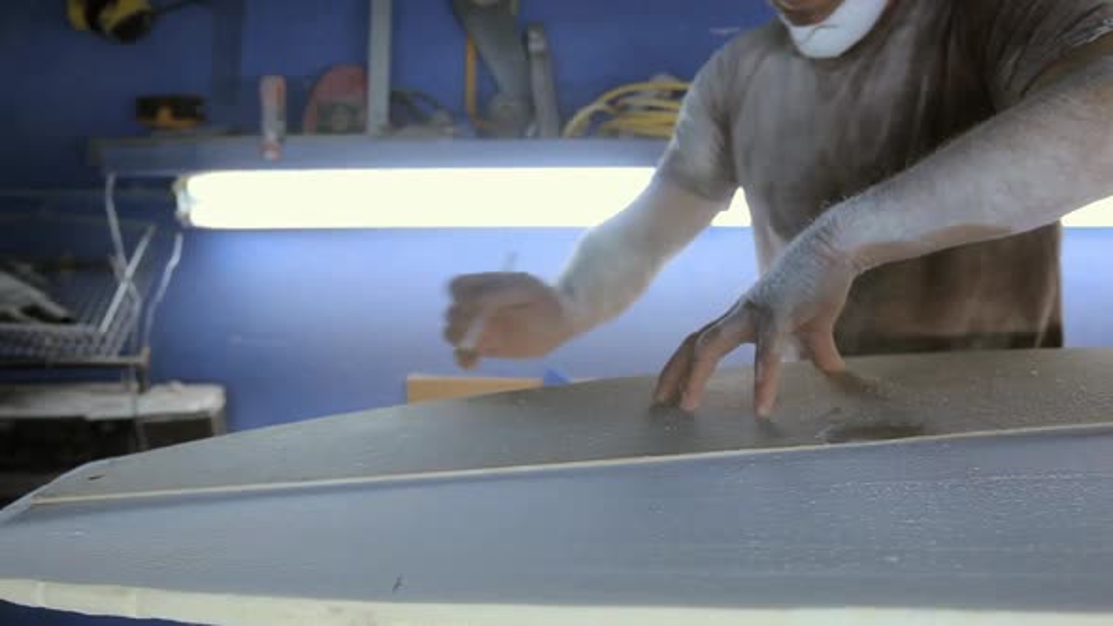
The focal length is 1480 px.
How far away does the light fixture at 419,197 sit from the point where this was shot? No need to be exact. roughly 284 cm
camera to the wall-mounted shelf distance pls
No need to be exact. roughly 272 cm
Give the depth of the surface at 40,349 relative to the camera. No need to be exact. roughly 289 cm
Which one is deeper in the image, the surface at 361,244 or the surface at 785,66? the surface at 361,244
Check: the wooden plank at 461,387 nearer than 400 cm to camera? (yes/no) yes
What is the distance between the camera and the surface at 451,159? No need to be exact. roughly 270 cm
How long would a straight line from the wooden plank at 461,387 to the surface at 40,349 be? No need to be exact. roughly 84 cm
